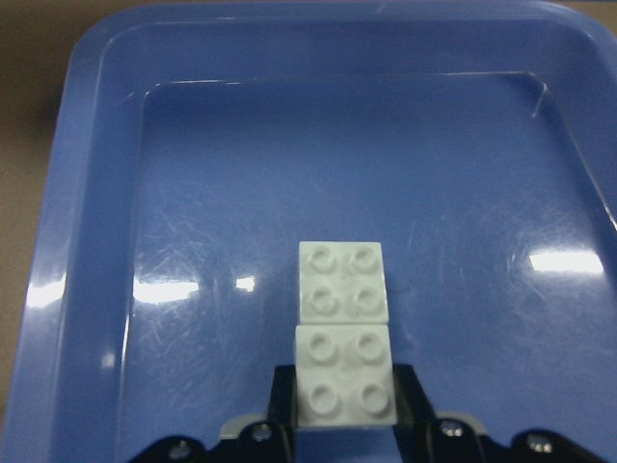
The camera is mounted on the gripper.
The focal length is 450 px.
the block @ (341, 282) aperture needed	0.031 m.
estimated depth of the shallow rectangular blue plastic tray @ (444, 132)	0.229 m.
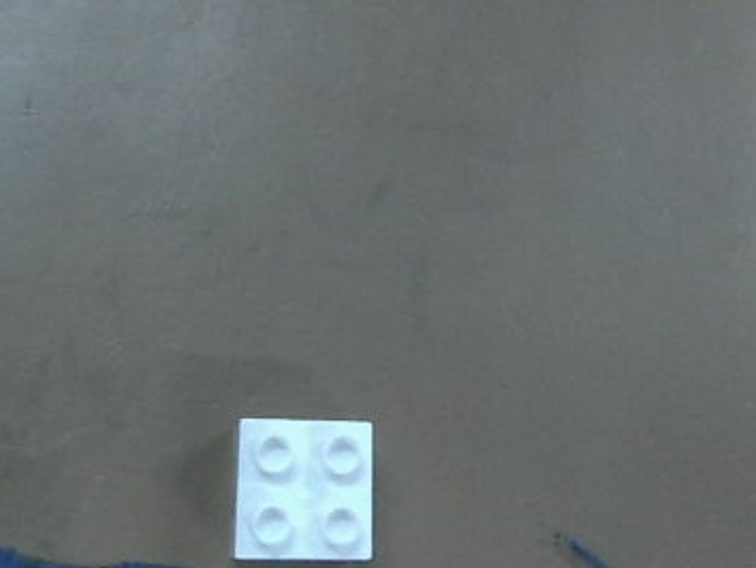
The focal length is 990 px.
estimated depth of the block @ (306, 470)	0.231 m.
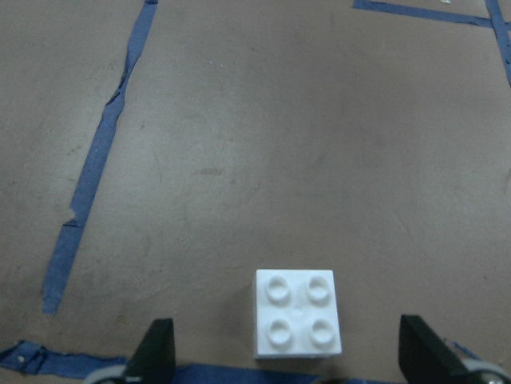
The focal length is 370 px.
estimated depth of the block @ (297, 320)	0.141 m.
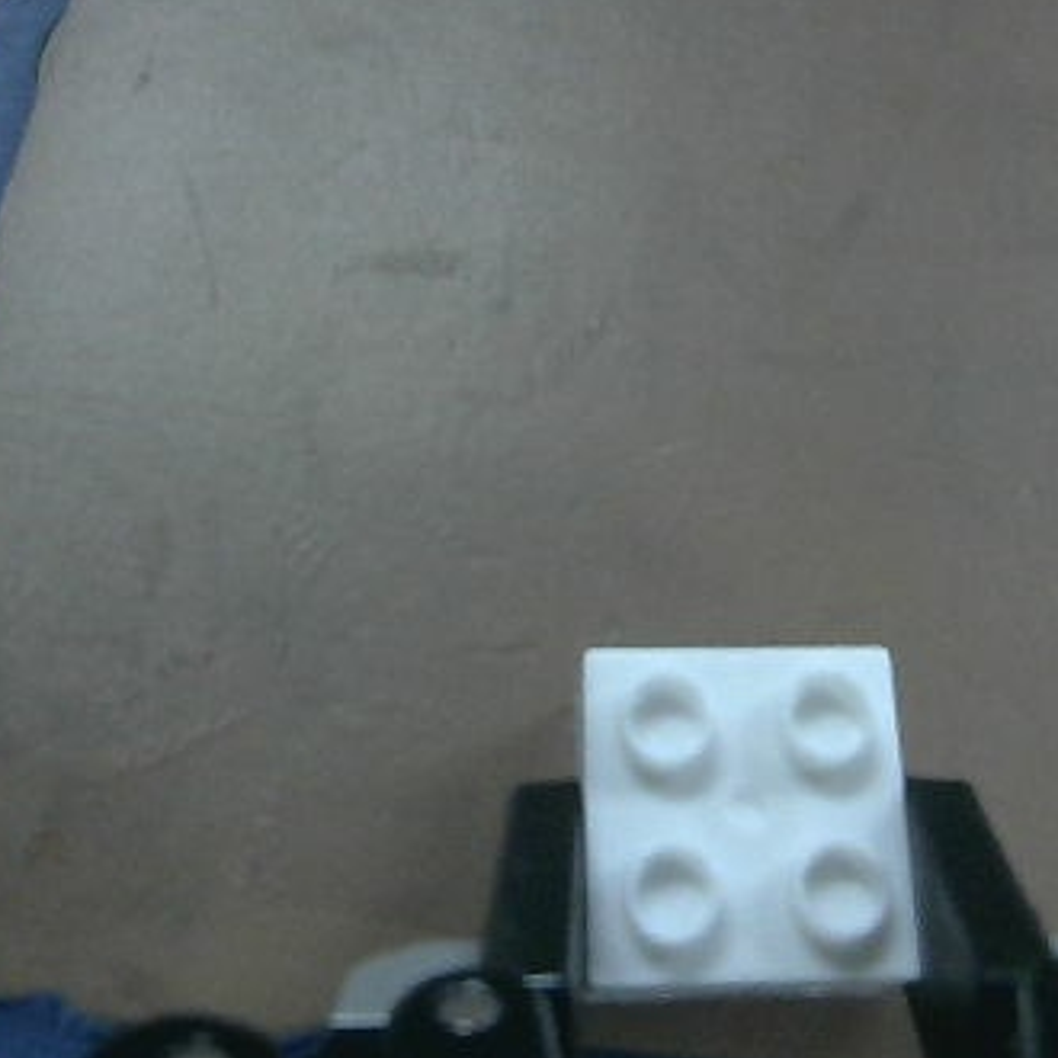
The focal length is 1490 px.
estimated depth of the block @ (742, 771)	0.146 m.
